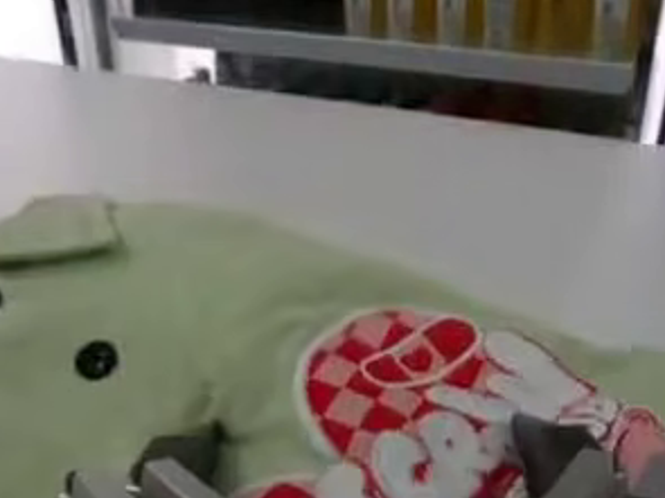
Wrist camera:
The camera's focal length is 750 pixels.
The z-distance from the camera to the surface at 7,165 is 18.9 inches.
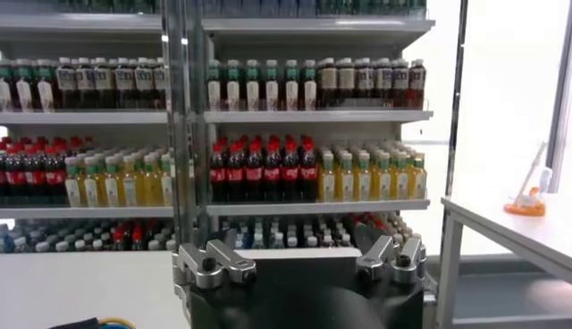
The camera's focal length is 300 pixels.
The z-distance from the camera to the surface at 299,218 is 53.9 inches.
